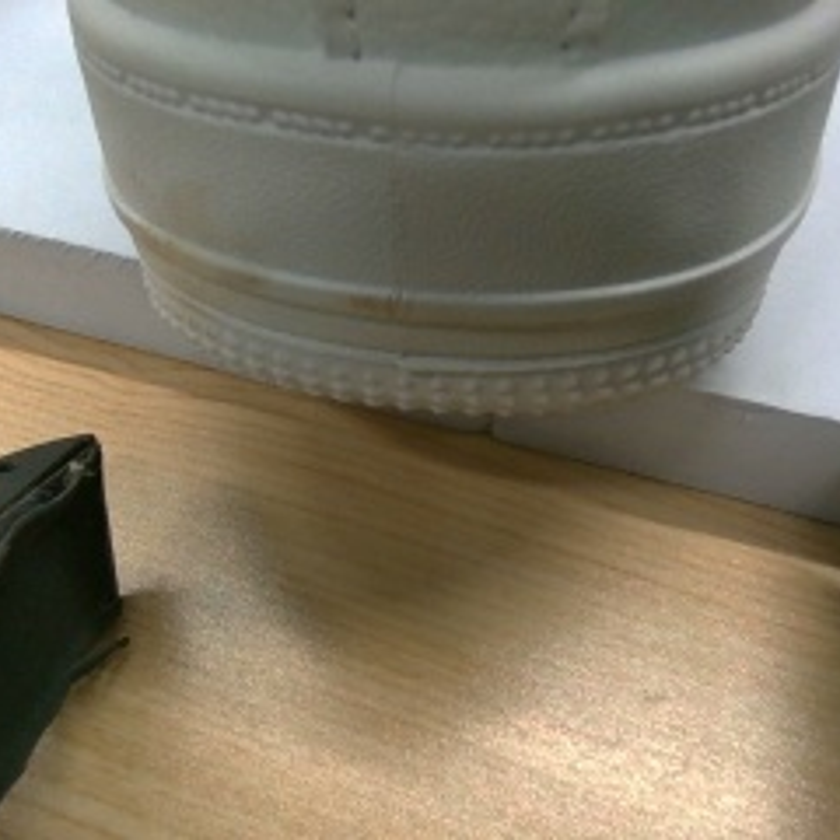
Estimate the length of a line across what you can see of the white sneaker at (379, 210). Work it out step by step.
Real span ≈ 6.9 cm
Edge pixels: (117, 210), (803, 210)
Apparent span = 803 − 117 = 686 px
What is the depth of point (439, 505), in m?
0.107
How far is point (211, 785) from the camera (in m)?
0.084
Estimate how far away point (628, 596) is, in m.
0.098
